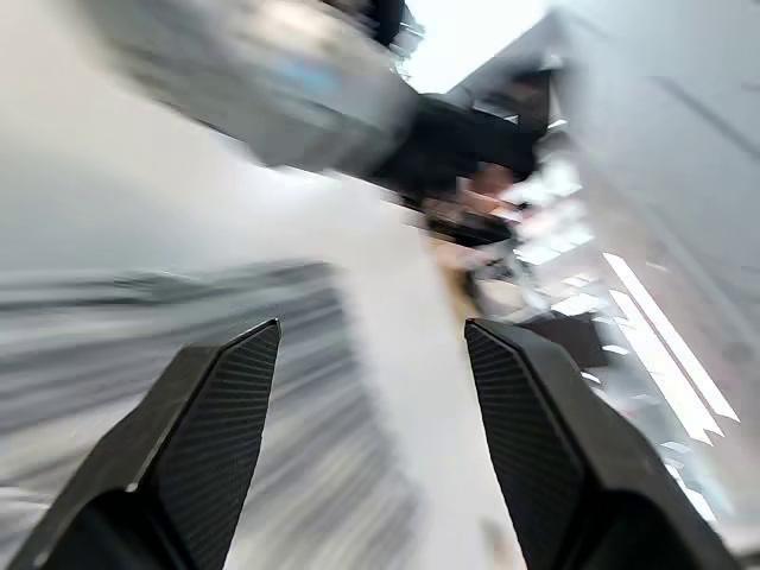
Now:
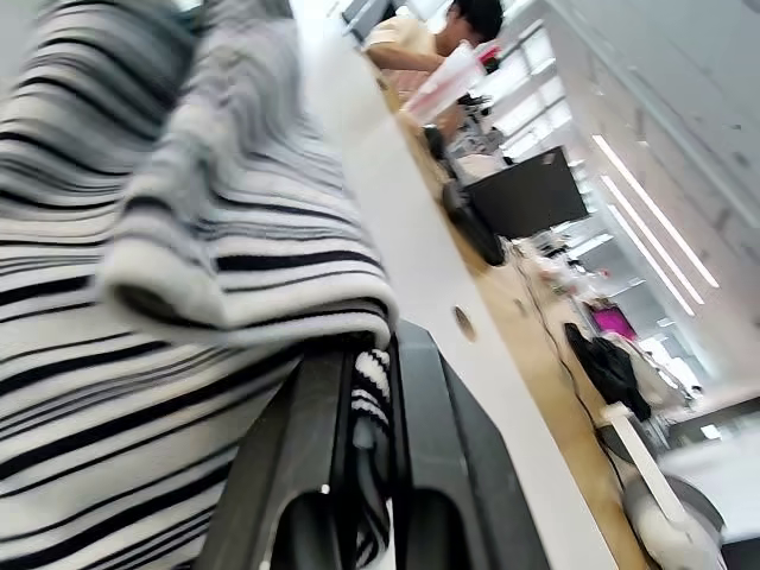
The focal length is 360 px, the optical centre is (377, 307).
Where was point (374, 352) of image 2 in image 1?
moved
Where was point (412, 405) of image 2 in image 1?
moved
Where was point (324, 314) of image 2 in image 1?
moved
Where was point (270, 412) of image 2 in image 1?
on the gripper
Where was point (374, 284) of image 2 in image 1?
moved
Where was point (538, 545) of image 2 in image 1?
on the gripper
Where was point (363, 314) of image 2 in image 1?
moved
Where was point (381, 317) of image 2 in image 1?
moved
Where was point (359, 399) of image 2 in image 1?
moved
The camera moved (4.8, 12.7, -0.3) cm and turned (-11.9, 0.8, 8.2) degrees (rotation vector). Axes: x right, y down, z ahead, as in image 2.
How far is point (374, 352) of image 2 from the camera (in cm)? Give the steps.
In image 1: it moved, so can't triangulate
Depth by eye ≈ 7.4 cm
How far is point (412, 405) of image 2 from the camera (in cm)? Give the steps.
In image 1: it moved, so can't triangulate
Depth by eye ≈ 6.3 cm
